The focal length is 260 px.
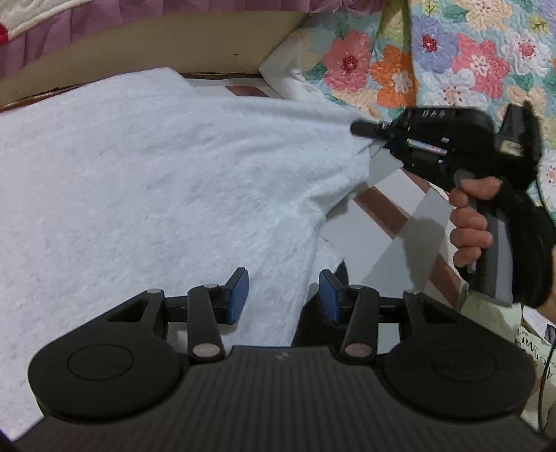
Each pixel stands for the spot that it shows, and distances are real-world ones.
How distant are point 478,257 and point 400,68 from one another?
0.56 meters

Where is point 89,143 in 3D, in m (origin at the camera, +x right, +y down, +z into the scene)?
(-0.164, -0.063, 0.172)

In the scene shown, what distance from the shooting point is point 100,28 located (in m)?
0.19

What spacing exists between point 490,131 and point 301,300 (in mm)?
194

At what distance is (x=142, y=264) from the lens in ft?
0.45

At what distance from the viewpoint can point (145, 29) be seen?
23.6cm

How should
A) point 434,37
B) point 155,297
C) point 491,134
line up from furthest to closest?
point 434,37
point 491,134
point 155,297

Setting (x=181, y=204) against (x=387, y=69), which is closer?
(x=181, y=204)

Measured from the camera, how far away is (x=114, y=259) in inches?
5.10

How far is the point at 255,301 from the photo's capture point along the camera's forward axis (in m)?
0.15

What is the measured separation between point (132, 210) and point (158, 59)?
26.7 centimetres

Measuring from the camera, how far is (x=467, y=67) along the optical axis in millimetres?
430

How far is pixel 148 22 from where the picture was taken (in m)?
0.23

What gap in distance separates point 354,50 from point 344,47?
32 mm

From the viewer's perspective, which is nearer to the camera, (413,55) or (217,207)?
(217,207)

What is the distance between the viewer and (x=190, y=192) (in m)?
0.19

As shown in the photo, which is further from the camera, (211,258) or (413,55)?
(413,55)

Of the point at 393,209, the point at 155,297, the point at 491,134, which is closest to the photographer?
the point at 155,297

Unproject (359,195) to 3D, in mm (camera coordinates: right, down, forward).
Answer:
(95, -25, 303)

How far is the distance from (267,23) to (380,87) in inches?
13.64

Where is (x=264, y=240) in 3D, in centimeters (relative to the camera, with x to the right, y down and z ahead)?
(-1.1, 1.6, 17.7)

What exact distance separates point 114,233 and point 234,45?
0.37 meters

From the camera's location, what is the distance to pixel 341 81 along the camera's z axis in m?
0.54
